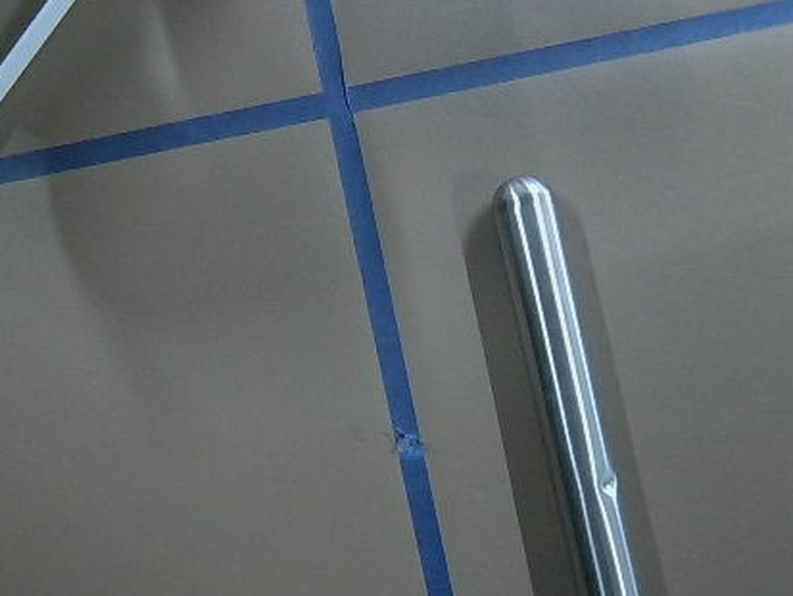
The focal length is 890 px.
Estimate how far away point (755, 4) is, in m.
0.34
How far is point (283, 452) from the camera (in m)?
0.35
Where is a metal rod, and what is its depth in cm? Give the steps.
Location: (527, 218)
Edge pixels: (546, 411), (595, 399)
Span in the image = sqrt((595 - 546)^2 + (411 - 399)^2) = 50 px
True span ≈ 1.8 cm
Depth = focal length * true span / span in the image = 890 * 1.8 / 50 = 32.0 cm
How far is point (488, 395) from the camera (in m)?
0.35
